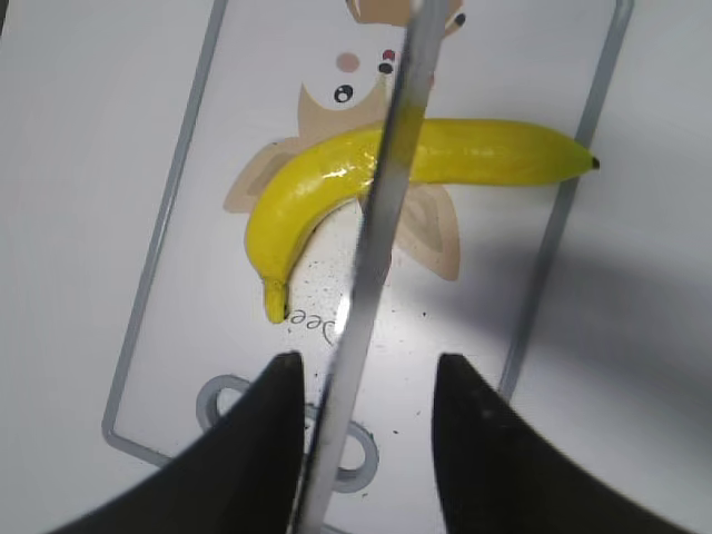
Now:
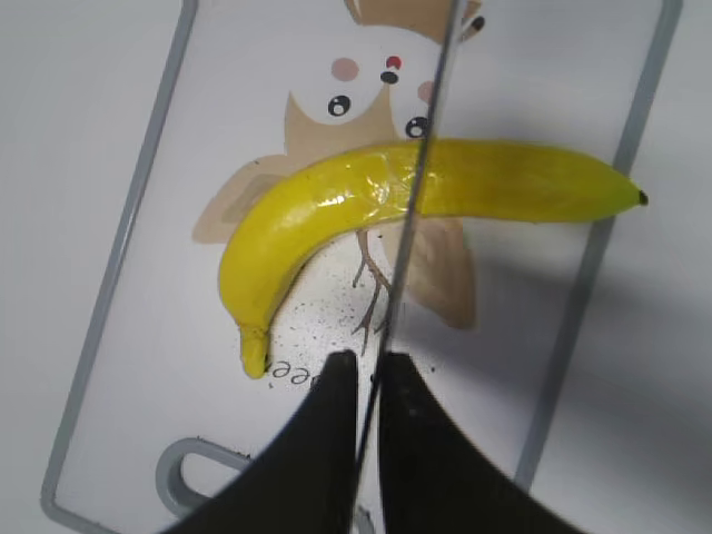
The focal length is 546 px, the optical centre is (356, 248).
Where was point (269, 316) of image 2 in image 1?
[287, 271]
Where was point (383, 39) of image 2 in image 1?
[379, 35]
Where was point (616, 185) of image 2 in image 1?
[573, 153]
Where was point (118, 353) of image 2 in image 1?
[163, 305]
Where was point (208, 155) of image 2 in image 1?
[234, 138]
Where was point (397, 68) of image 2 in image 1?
[392, 60]
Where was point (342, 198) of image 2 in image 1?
[344, 170]
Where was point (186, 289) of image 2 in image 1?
[218, 252]
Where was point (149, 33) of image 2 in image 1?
[183, 36]
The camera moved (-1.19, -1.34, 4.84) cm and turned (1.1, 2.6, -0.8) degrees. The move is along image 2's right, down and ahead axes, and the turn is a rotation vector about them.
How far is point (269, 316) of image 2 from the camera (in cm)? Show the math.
Match in image 1: (287, 271)
Lens distortion: small
Without the rotation = (287, 271) rotated by (-1.1, -2.6, 0.8) degrees = (261, 281)
Shift in y = 281 - 316 = -35 px
Pixels from centre = 281 - 248 = 33 px
Depth = (focal length * move down - pixels from centre * move ahead) / shift = (546 * (-1.34) - 33 * 4.84) / (-35) = (-731.64 - 159.72) / (-35) = -891.36 / (-35) = 25.5 cm
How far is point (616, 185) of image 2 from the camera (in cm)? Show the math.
Match in image 1: (573, 153)
Lens distortion: small
Without the rotation = (573, 153) rotated by (-1.1, -2.6, 0.8) degrees = (545, 168)
Shift in x = 545 - 616 = -71 px
Pixels from centre = 545 - 356 = 189 px
Depth = (focal length * move right - pixels from centre * move ahead) / shift = (546 * (-1.19) - 189 * 4.84) / (-71) = (-649.74 - 914.76) / (-71) = -1564.5 / (-71) = 22.0 cm
